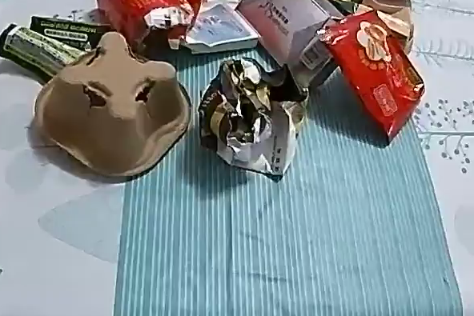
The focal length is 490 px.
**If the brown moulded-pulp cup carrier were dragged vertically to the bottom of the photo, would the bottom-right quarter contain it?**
no

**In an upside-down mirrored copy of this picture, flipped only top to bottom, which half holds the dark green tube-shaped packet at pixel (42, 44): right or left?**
left

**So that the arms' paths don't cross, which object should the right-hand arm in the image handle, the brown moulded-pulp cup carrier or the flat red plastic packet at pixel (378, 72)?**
the flat red plastic packet

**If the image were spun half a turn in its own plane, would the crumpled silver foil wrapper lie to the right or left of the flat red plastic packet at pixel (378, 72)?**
right

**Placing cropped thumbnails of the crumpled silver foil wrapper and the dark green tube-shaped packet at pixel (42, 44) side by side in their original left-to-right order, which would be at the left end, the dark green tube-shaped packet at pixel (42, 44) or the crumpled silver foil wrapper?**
the dark green tube-shaped packet

